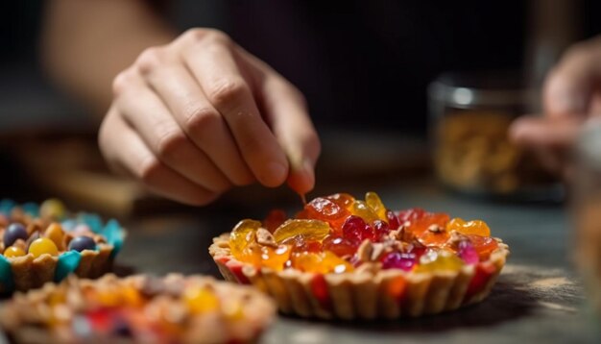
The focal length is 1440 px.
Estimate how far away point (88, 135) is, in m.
0.951
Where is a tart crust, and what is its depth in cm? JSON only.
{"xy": [365, 288], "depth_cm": 54.0}
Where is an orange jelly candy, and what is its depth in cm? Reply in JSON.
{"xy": [302, 230], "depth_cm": 58.4}
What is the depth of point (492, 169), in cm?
82.6
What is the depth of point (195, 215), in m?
0.804
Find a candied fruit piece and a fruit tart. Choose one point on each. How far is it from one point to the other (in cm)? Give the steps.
Candied fruit piece: pixel (320, 262), depth ≈ 55.4 cm
Fruit tart: pixel (362, 258), depth ≈ 55.3 cm
Gap in the image plane ≈ 1.6 cm
Depth gap = 55.4 - 55.3 = 0.1 cm
Straight-line distance = √(gap in the image plane² + depth gap²) = √(1.6² + 0.1²) = 1.6 cm
